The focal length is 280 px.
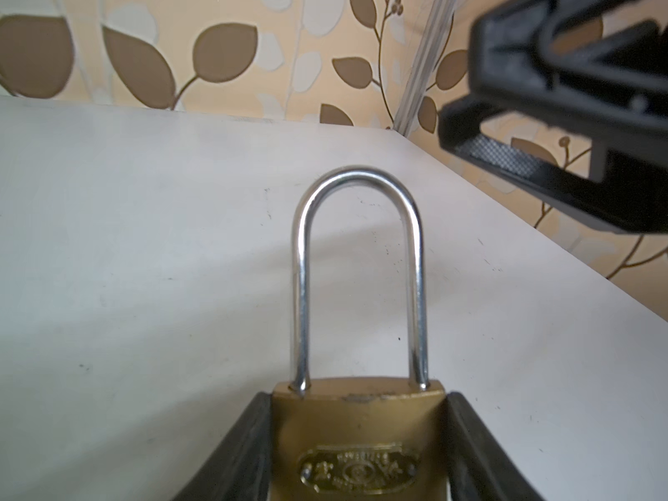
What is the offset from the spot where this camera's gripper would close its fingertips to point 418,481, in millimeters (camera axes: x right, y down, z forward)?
(17, 12, -14)

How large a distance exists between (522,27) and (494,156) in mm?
47

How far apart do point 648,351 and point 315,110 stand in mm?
630

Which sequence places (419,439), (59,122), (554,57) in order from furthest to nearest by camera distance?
(59,122) > (419,439) > (554,57)

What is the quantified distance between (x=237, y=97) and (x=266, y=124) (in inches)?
2.76

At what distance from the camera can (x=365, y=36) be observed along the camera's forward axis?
1.825 feet

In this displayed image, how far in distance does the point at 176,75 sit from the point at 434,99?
0.532m

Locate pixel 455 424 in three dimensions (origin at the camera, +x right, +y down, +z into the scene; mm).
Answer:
(35, 47, 77)

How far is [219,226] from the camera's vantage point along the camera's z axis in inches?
10.88

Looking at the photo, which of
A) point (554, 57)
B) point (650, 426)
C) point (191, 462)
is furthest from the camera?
point (650, 426)

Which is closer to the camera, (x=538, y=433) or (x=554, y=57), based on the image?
(x=554, y=57)

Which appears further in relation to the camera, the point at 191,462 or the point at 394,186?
the point at 191,462

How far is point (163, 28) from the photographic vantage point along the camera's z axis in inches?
16.28

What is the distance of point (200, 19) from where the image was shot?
426 mm

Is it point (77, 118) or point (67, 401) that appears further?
point (77, 118)

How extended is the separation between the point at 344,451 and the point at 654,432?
0.304 meters

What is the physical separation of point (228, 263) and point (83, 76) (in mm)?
370

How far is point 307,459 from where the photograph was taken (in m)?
0.085

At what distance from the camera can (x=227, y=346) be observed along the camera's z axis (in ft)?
0.626

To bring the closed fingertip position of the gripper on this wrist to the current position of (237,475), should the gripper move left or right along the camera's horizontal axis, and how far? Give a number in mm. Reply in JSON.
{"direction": "left", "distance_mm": 30}

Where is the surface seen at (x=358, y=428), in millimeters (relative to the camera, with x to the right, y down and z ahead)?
(8, 50, 83)

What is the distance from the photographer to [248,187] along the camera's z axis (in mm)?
337

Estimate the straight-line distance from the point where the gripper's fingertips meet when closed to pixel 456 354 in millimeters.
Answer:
164

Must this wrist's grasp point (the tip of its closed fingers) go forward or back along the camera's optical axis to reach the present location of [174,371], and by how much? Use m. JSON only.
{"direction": "forward", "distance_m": 0.080}

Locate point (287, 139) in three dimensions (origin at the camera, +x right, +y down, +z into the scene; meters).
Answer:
(-0.074, -0.172, 0.472)

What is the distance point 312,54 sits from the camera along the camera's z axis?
1.730 feet

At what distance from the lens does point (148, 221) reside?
0.260 metres
